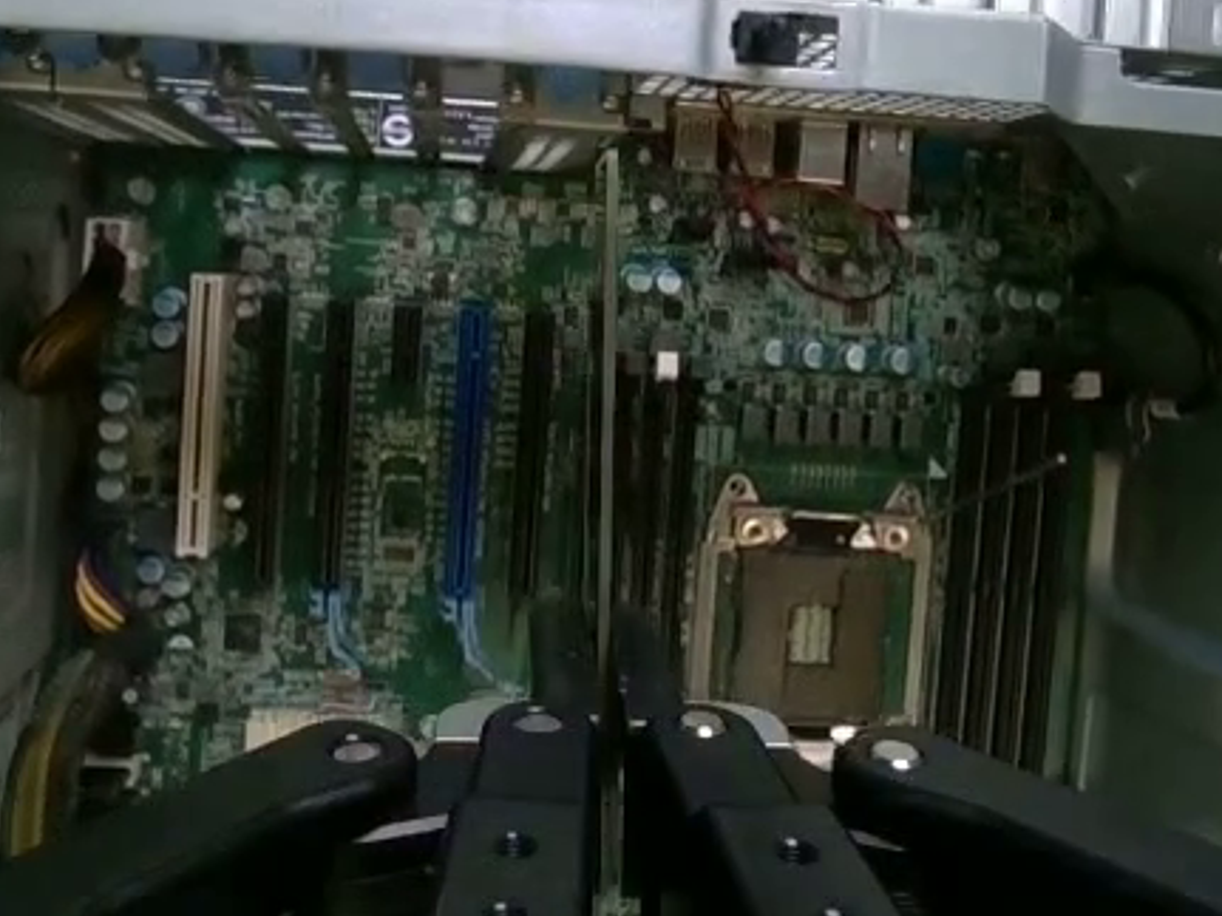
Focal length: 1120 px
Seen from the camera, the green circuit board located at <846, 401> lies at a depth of 36 cm.
